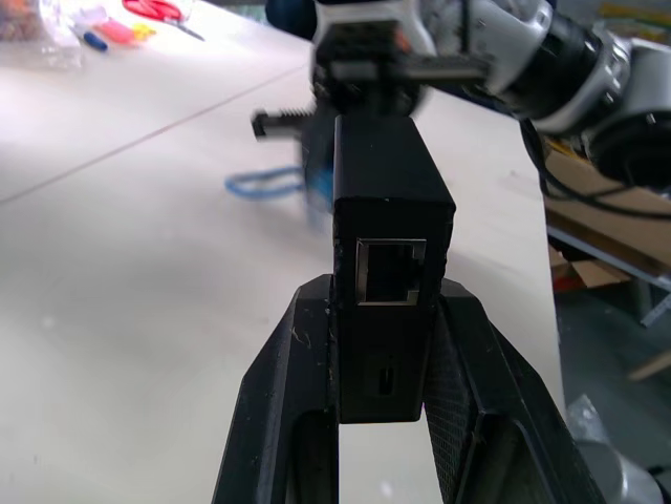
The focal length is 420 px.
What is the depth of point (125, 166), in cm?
30.4
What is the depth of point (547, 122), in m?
0.254
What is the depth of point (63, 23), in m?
0.418
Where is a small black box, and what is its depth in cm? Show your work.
Pixel: (386, 264)
Edges: (334, 268), (444, 268)
Size in pixels = 444 - 334 = 110 px
True size ≈ 2.0 cm
Depth = focal length · true size / size in pixels = 420 · 2.0 / 110 = 7.6 cm
